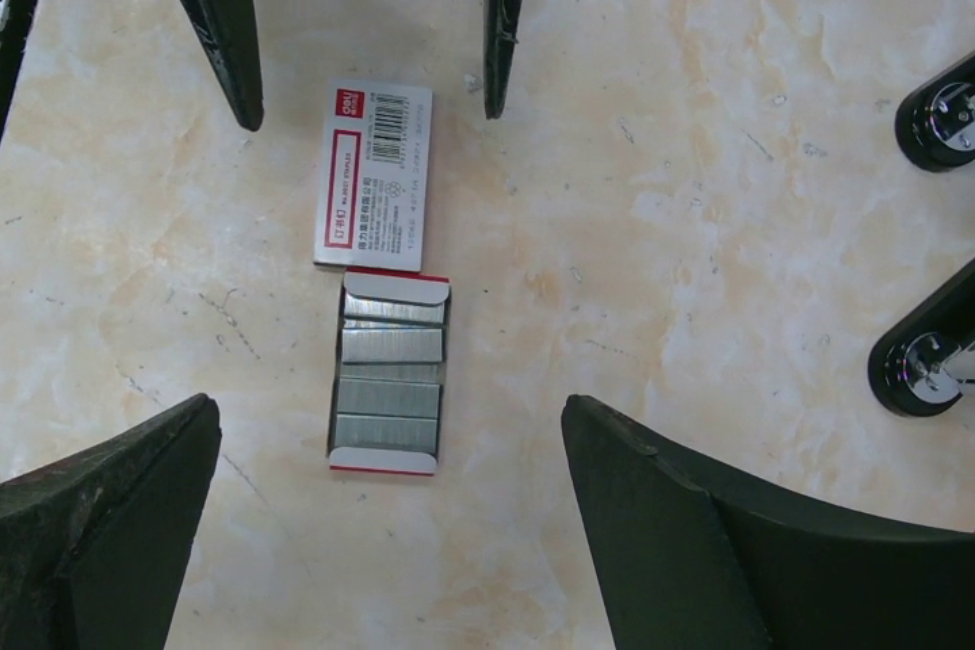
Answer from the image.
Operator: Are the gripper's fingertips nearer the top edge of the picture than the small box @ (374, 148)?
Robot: no
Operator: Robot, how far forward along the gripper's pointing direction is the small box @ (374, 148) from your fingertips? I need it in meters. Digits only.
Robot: 0.11
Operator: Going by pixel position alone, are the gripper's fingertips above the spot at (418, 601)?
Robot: yes
